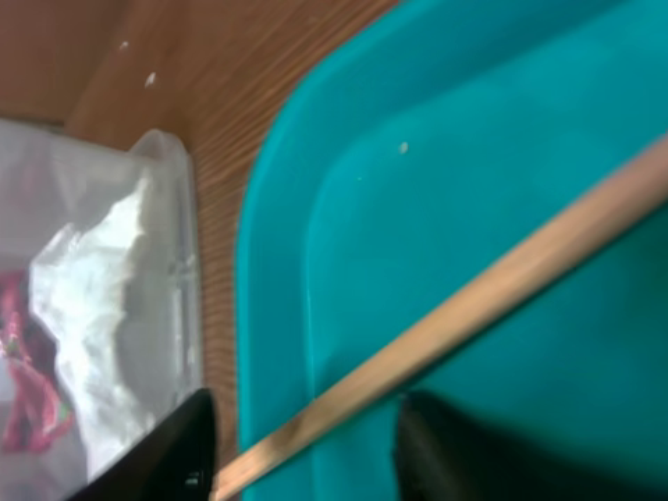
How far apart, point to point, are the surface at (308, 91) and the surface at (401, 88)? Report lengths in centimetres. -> They're about 2.5 centimetres apart.
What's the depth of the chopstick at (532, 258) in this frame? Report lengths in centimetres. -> Close to 8.3 centimetres.
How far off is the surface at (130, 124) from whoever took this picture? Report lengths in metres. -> 0.271 metres, roughly.
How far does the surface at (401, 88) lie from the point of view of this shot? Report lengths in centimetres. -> About 10.6 centimetres.
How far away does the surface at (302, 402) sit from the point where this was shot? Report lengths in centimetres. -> That's 12.7 centimetres.
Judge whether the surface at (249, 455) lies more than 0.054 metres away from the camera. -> yes
